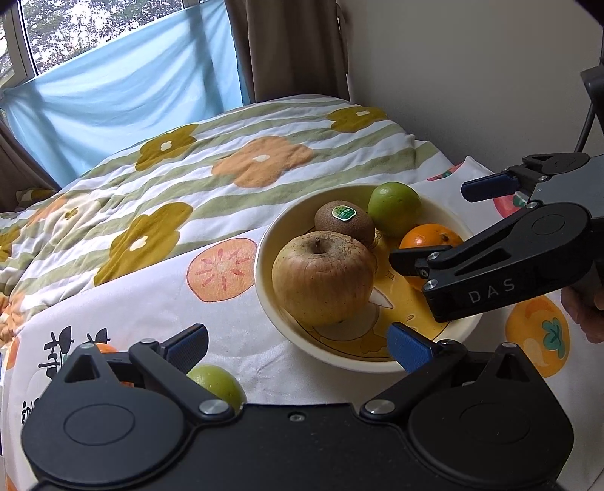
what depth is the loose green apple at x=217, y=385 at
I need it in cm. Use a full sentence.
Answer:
From the lens, the loose green apple at x=217, y=385 is about 16.0 centimetres away.
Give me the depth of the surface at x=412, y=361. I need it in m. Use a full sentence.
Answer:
The distance between the lens and the surface at x=412, y=361 is 0.106 metres.
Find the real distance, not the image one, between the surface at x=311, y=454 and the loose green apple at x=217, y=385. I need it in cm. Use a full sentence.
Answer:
The Euclidean distance from the surface at x=311, y=454 to the loose green apple at x=217, y=385 measures 13.0 centimetres.
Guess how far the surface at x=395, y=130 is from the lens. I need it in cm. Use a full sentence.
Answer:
From the lens, the surface at x=395, y=130 is about 74.6 centimetres away.
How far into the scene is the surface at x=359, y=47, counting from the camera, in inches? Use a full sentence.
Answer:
The distance from the camera to the surface at x=359, y=47 is 38.8 inches.
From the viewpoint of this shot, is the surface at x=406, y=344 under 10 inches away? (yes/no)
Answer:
Yes
